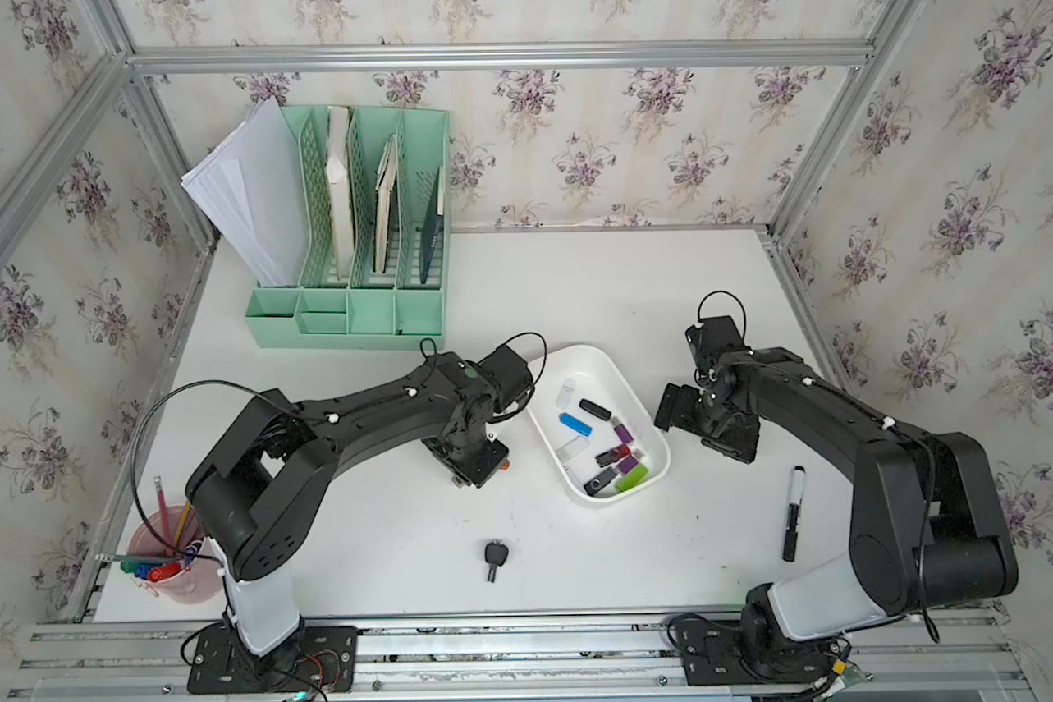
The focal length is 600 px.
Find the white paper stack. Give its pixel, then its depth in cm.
(250, 185), 96.5 cm
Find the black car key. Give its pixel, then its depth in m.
(495, 553), 0.795 m
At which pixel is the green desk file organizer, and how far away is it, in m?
(377, 178), 1.008 m
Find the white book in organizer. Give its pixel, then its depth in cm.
(337, 170), 94.1 cm
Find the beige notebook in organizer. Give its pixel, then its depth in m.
(385, 217), 1.043 m
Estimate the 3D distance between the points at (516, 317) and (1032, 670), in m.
0.82
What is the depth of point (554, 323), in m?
1.09
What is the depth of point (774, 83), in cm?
104.2
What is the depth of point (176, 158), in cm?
109.3
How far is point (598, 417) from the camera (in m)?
0.96
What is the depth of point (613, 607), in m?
0.80
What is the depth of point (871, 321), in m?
1.03
